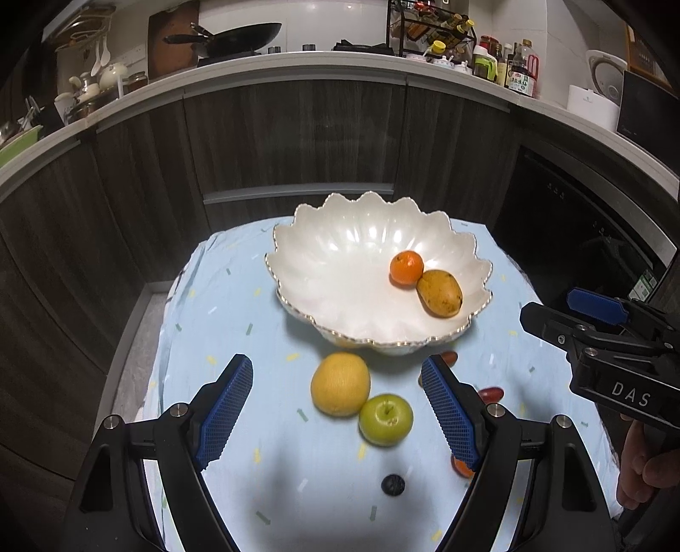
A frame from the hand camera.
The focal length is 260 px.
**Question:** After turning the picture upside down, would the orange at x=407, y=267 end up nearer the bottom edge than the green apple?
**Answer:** Yes

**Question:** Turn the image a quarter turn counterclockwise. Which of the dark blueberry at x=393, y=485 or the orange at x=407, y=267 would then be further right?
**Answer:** The dark blueberry

